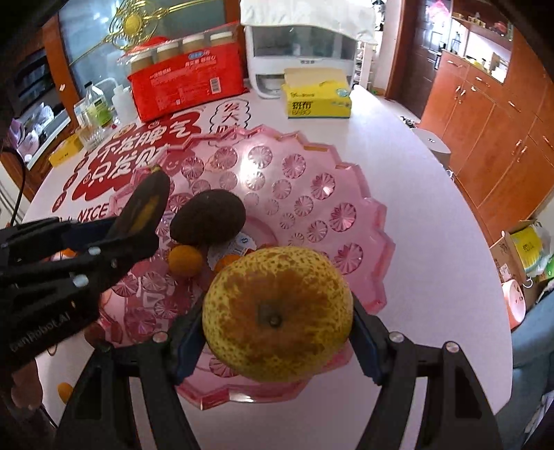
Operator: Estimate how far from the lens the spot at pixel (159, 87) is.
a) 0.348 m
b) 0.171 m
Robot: a
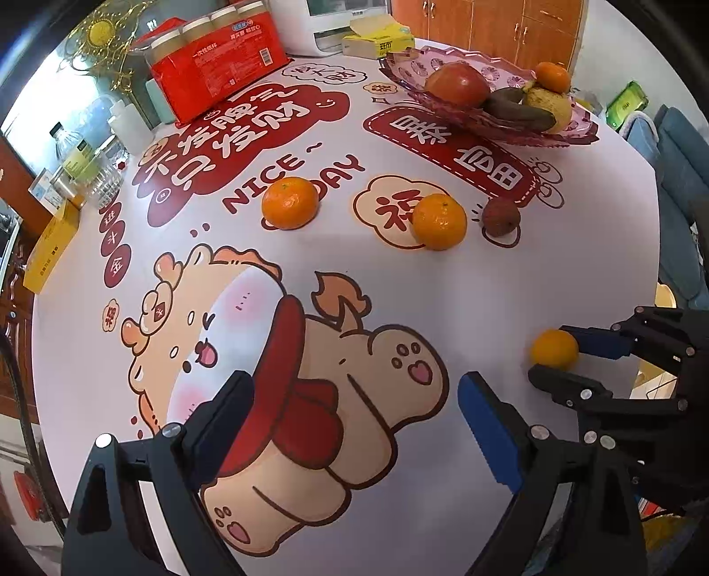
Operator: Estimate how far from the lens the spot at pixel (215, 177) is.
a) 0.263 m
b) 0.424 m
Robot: a
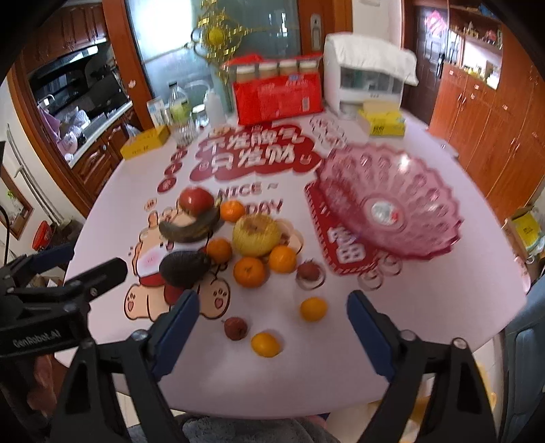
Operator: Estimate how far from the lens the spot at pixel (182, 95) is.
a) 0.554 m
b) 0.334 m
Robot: a
